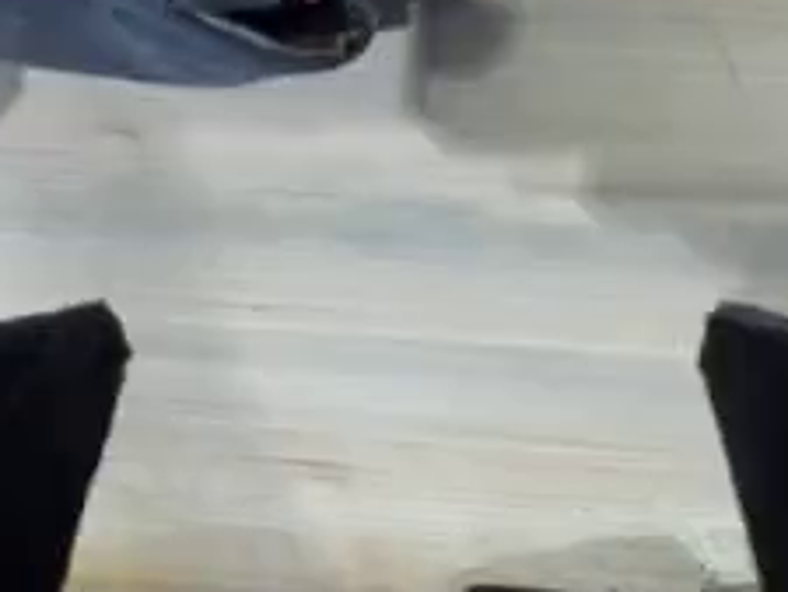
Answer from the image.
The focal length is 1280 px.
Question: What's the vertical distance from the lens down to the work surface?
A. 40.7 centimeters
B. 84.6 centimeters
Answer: A

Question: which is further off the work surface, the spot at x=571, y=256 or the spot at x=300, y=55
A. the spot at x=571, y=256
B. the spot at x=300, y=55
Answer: B

